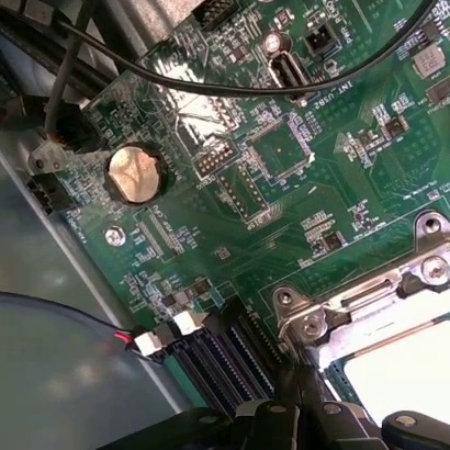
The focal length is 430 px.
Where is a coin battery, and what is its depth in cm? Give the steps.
Position in the image: (133, 172)
Opposite edges: (134, 146), (134, 203)
Apparent size = 203 - 146 = 57 px
Physical size ≈ 2.0 cm
Depth = focal length * physical size / apparent size = 430 * 2.0 / 57 = 15.1 cm
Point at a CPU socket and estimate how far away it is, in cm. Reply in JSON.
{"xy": [438, 357], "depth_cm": 14.5}
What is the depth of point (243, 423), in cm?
11.0
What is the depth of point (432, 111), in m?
0.13
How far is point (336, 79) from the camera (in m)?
0.11
